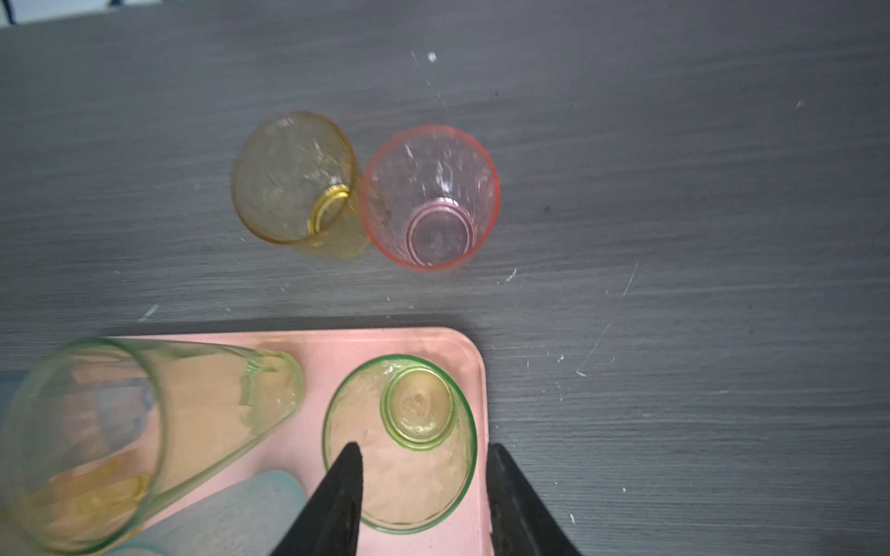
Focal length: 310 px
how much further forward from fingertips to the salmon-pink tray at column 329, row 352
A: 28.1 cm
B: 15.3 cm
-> B
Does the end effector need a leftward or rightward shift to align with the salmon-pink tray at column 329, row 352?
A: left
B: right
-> A
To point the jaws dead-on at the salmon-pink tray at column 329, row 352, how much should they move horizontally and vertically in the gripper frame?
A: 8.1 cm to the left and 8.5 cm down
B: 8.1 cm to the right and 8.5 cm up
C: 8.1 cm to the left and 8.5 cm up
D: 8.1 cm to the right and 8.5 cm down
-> A
